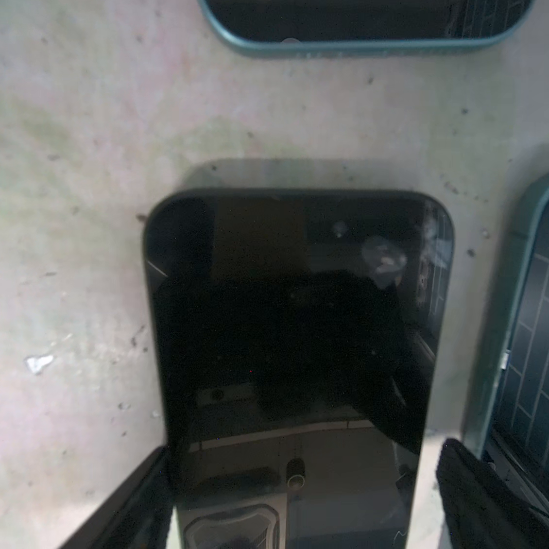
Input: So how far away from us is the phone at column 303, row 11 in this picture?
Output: ~0.067 m
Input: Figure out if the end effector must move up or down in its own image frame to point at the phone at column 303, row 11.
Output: up
